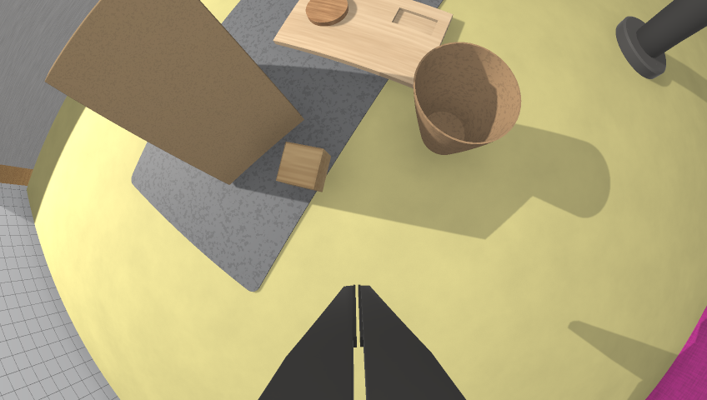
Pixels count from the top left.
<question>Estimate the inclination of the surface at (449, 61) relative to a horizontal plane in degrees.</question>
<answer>83</answer>
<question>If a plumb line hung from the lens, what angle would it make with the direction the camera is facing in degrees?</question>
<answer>8</answer>
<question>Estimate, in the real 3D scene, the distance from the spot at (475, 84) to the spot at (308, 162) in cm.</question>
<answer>14.7</answer>
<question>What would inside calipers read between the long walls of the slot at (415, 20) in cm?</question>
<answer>2.3</answer>
